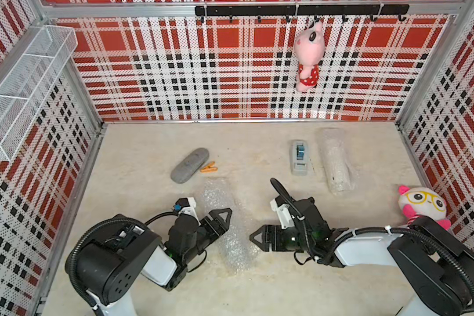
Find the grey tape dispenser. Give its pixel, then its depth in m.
(299, 149), 1.081 m
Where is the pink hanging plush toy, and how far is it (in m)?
(308, 49), 0.924 m
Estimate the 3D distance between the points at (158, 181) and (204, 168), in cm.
15.8
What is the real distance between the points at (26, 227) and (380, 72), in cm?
119.6
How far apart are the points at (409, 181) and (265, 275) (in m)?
0.586
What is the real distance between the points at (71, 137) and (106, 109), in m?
0.179
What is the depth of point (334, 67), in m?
1.115
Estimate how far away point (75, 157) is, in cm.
113.4
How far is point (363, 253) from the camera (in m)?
0.599
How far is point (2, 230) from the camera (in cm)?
77.6
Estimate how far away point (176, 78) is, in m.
1.138
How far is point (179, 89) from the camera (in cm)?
117.9
